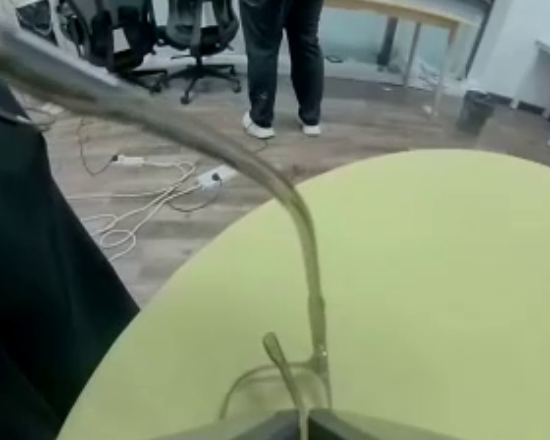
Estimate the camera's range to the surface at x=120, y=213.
1.27 m
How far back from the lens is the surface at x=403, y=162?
0.28 m
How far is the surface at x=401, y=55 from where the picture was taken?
2.48 m
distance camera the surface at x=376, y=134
1.78 m
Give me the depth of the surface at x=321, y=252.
0.20 m
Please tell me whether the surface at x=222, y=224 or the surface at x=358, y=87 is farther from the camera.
The surface at x=358, y=87
